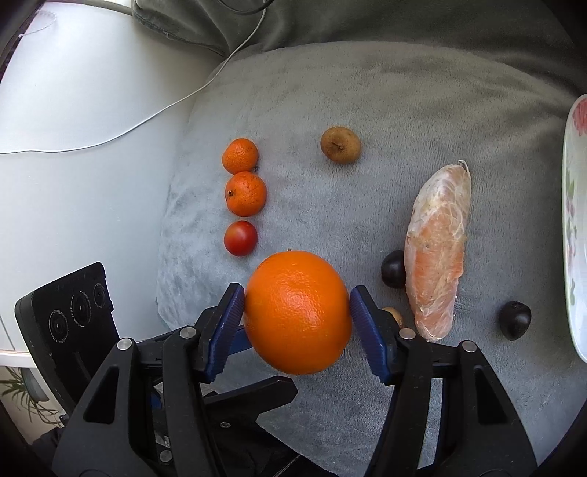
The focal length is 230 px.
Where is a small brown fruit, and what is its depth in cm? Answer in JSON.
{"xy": [339, 143], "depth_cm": 14.1}
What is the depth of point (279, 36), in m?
0.210
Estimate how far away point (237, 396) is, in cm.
8.1
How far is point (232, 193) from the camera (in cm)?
19.1
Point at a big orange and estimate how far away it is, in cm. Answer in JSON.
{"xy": [298, 327], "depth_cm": 10.0}
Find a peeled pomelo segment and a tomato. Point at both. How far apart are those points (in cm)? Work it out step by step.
Peeled pomelo segment: at (435, 239), depth ≈ 9.4 cm
Tomato: at (239, 237), depth ≈ 19.9 cm
Difference across the image ≈ 11.7 cm
Depth difference = 19.9 − 9.4 = 10.5 cm
Distance = √(difference across the image² + depth difference²) = √(11.7² + 10.5²) = 15.7 cm
